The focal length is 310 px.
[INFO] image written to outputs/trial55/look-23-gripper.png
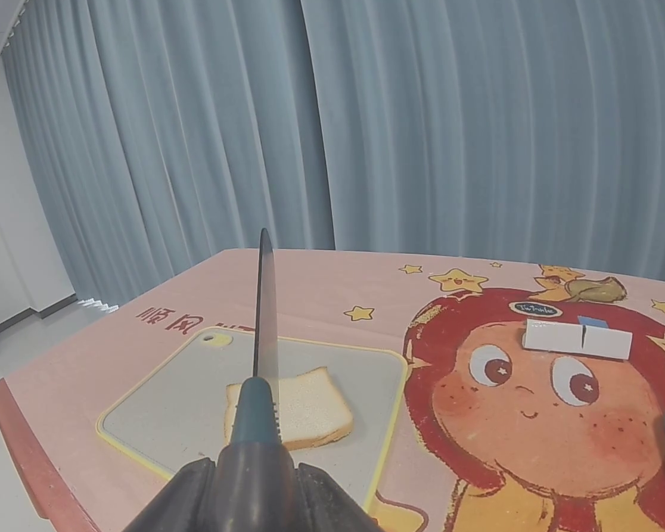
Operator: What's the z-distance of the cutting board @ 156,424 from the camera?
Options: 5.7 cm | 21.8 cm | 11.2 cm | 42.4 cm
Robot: 21.8 cm
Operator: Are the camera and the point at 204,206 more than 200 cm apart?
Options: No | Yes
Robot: No
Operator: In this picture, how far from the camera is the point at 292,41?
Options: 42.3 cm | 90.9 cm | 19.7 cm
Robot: 90.9 cm
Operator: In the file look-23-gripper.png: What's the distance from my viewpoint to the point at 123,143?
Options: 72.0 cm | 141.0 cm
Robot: 141.0 cm
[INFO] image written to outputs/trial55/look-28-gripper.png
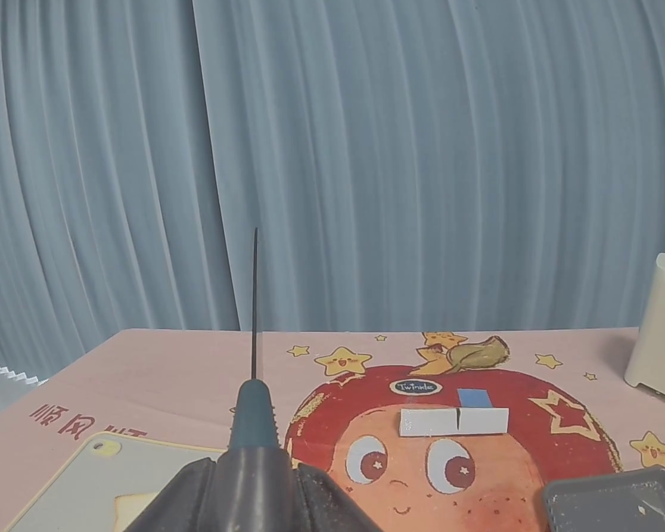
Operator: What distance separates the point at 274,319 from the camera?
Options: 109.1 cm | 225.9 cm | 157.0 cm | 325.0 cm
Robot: 109.1 cm
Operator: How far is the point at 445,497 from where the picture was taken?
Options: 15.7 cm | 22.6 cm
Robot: 22.6 cm
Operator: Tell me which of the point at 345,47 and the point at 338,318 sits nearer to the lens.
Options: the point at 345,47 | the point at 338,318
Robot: the point at 345,47
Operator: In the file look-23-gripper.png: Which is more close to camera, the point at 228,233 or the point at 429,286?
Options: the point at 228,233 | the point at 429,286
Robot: the point at 429,286
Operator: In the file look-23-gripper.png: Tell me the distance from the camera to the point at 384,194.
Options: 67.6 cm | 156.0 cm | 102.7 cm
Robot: 102.7 cm
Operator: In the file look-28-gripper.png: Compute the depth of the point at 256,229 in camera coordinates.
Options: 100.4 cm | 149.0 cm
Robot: 100.4 cm
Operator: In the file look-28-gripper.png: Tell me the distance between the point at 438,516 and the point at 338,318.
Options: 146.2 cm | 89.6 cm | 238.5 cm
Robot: 89.6 cm
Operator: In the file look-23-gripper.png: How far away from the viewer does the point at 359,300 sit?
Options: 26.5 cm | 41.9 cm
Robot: 41.9 cm
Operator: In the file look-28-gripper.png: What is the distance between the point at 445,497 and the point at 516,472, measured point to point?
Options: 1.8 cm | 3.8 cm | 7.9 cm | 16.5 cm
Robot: 7.9 cm
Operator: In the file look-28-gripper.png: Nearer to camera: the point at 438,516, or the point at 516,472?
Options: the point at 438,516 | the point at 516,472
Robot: the point at 438,516
